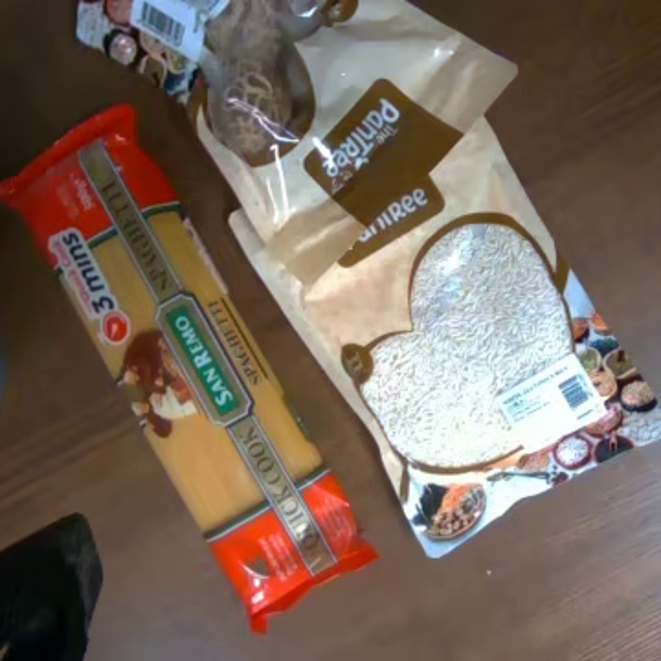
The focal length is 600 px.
Seen from the wrist camera, the packet at (90, 193) is offset from the fingertips by 18 cm left.
To be level with the packet at (90, 193), the gripper must still advance 27 cm.
